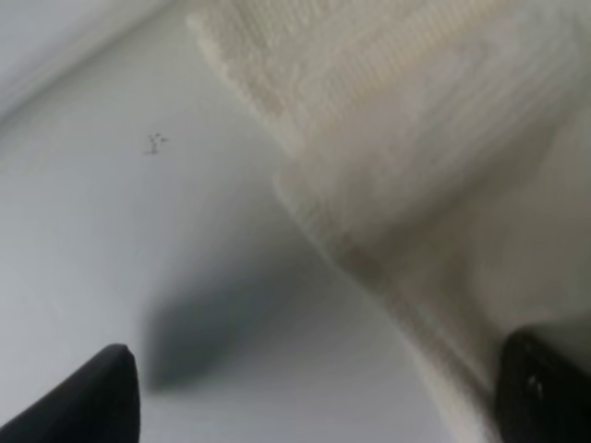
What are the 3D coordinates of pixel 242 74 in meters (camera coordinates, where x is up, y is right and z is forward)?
(0.028, -0.010, 0.107)

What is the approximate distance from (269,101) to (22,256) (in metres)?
0.060

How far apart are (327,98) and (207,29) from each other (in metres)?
0.026

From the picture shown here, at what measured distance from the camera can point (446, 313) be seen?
0.361ft

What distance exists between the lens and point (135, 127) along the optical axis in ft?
0.363

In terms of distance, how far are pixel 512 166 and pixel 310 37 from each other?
0.045 meters

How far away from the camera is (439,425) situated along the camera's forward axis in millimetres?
120

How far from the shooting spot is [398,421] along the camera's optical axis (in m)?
0.121

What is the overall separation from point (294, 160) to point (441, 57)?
34 millimetres

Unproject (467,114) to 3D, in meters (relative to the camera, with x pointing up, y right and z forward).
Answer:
(0.019, 0.032, 0.103)

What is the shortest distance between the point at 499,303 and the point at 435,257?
0.015 m

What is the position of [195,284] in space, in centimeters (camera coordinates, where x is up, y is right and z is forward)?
(-1.4, -2.1, 11.6)

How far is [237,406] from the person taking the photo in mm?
122

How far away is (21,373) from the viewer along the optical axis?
0.399 feet

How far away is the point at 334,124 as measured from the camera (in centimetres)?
10.9

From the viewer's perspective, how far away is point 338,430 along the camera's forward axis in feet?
0.400

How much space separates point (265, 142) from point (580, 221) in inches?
2.39

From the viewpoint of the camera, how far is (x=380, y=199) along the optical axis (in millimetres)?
108
